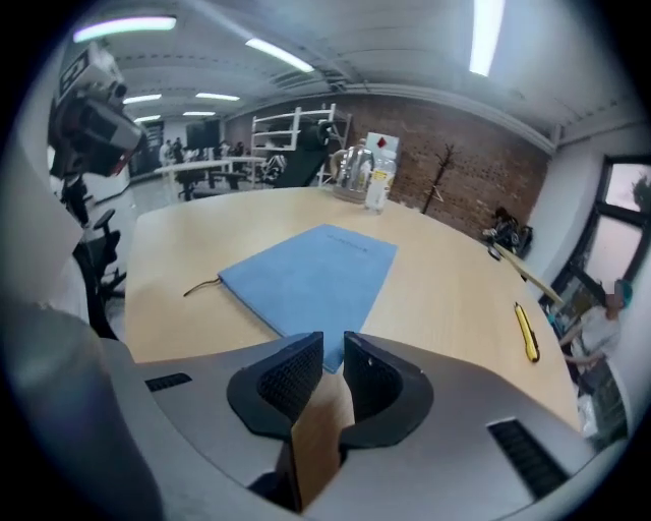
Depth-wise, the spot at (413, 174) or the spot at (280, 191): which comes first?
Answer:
spot at (280, 191)
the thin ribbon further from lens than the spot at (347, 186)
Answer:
No
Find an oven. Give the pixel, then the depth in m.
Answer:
Can't see any oven
